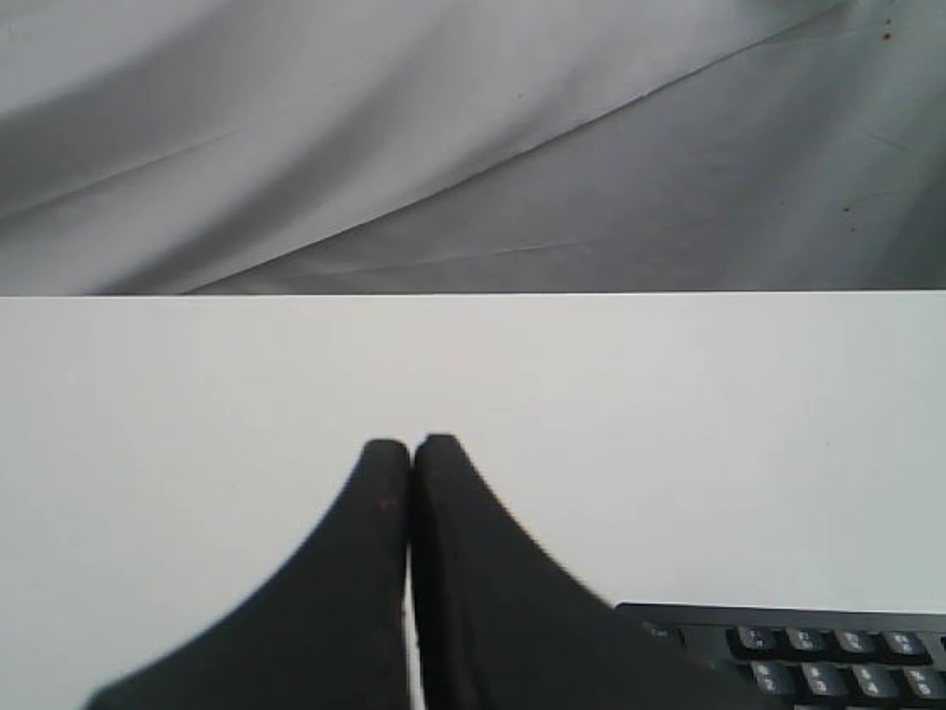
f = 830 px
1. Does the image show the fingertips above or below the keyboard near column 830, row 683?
above
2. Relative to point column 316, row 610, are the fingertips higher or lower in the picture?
higher
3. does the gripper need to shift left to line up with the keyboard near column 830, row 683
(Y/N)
N
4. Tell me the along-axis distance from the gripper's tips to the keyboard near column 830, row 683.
about 131 mm
